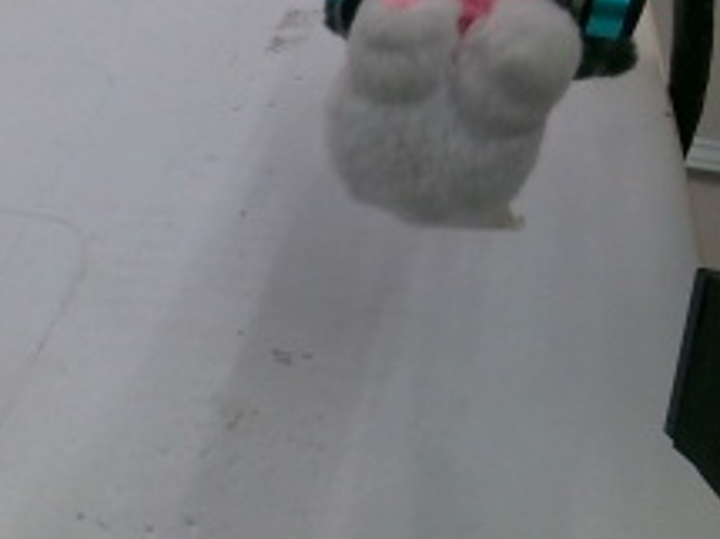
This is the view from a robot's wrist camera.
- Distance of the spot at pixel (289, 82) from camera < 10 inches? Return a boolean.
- False
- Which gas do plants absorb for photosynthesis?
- Carbon dioxide
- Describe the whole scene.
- A fuzzy white plush object with bits of pink hangs at the top of the view, with dark and teal gripper parts on either side of it. Below it is a pale, scuffed surface with small dark marks and a soft shadow. Dark objects are partly visible along the right edge.
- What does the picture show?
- A white, fuzzy plush object held between gripper fingers above a pale, marked surface.
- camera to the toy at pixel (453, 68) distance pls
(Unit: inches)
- Approx. 5.7 inches.
